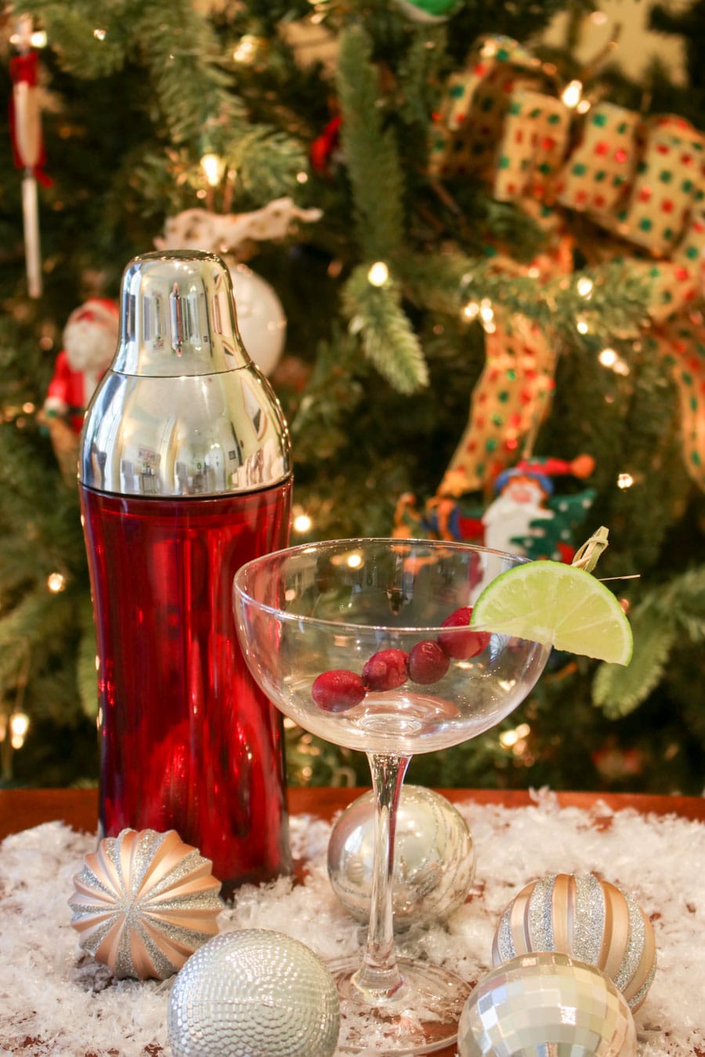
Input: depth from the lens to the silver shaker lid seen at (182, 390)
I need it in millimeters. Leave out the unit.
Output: 593
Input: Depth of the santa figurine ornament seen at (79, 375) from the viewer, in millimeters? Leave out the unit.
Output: 944
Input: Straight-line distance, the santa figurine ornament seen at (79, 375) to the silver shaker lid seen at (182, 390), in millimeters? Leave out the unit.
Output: 365
